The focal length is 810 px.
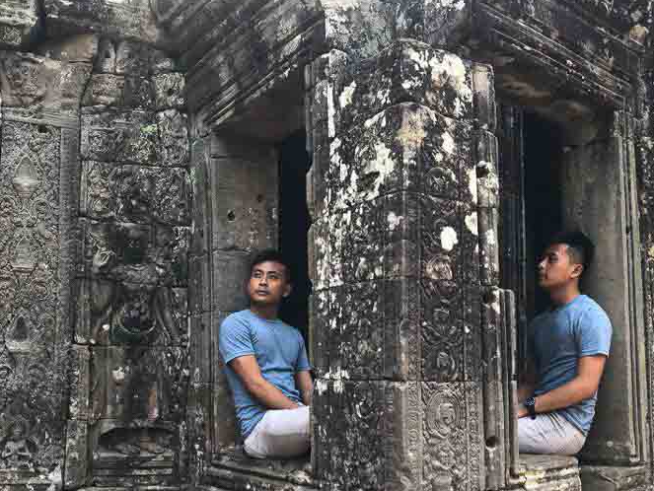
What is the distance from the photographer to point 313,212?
11.6ft

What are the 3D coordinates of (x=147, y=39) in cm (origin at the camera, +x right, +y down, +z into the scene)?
(-102, -119, 497)

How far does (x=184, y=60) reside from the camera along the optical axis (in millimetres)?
4945

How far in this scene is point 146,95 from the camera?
494cm

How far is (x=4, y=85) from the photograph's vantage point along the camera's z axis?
15.5 feet

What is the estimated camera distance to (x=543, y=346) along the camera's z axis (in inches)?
167

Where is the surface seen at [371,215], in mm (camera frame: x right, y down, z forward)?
(172, -113, 3078)

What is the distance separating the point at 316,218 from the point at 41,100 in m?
2.09

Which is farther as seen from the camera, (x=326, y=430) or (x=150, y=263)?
(x=150, y=263)

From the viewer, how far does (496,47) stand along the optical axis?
3.59 metres

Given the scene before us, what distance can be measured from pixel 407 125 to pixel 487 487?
1423 mm

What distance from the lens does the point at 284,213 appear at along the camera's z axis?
5972mm

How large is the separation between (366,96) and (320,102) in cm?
44

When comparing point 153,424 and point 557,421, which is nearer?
point 557,421

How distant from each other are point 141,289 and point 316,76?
5.66 ft

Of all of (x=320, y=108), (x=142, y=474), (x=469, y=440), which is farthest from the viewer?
(x=142, y=474)

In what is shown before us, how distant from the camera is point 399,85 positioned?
303cm

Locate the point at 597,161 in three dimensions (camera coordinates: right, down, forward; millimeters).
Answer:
(1473, -464, 4306)

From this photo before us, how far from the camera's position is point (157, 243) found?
15.7 ft

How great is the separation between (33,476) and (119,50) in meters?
2.41

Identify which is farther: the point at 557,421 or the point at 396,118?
the point at 557,421

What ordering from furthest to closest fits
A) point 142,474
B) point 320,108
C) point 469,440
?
1. point 142,474
2. point 320,108
3. point 469,440

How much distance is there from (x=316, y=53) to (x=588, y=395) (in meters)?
2.08
